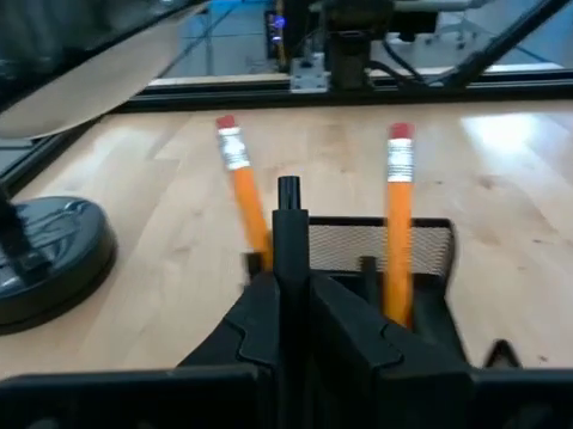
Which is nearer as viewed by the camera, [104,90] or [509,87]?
[104,90]

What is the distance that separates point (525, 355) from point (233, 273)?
181mm

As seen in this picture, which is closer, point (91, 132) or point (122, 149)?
point (122, 149)

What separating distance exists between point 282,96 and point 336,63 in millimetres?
84

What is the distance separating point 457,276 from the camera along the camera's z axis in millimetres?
270

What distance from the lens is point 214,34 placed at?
3.828m

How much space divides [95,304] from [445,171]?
0.331 m

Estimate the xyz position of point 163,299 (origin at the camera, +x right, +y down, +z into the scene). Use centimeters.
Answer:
(-8.4, 5.8, 25.6)

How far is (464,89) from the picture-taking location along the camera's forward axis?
0.534 meters

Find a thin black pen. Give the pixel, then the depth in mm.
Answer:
(288,232), 105 mm

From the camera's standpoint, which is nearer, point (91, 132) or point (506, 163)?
point (506, 163)

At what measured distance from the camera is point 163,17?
0.463 feet

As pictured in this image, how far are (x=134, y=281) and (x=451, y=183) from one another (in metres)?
0.291

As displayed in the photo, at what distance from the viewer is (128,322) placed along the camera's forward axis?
0.239 metres

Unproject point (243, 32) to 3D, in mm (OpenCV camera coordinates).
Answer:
(-438, -1808, 3834)

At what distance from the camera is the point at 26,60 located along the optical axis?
130mm

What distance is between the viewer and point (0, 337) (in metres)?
0.228

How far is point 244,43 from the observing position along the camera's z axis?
3.667 meters
